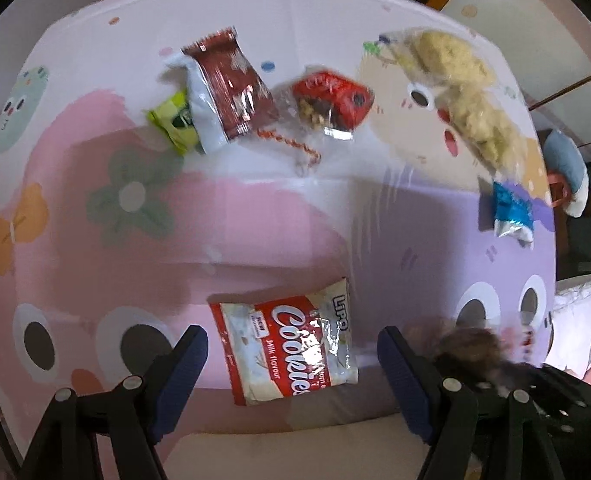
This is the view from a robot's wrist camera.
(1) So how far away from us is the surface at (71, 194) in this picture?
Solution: 140 mm.
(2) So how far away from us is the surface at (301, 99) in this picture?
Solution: 144 mm.
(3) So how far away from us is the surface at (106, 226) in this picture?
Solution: 143 mm.
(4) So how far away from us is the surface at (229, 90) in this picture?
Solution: 134 mm.
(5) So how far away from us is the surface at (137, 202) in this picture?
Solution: 148 mm.
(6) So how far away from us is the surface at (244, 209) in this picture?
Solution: 157 mm.
